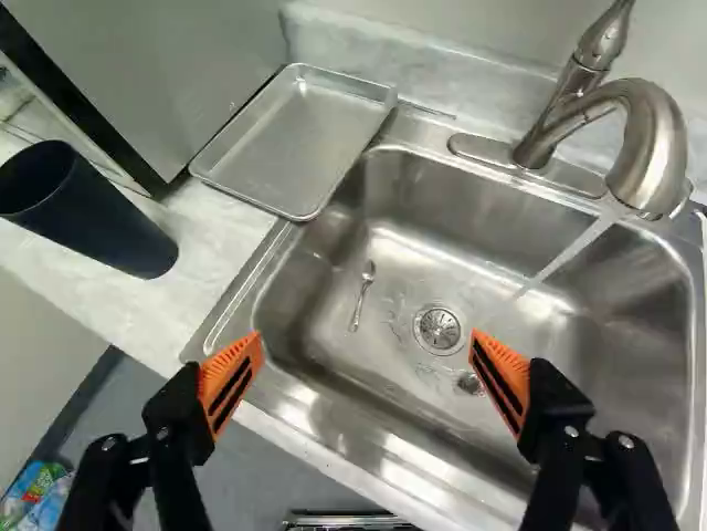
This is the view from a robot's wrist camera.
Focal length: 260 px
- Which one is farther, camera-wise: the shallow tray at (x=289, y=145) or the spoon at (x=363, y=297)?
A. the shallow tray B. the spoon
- B
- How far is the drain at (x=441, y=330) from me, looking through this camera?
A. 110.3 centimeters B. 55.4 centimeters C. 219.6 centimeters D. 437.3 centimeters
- B
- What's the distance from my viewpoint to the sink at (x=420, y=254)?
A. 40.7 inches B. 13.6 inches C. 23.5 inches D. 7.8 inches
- C
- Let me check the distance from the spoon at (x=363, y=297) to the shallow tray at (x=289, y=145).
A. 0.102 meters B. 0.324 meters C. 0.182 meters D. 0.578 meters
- B
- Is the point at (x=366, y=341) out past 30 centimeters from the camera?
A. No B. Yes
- B
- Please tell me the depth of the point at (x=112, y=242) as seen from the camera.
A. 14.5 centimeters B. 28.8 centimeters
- B
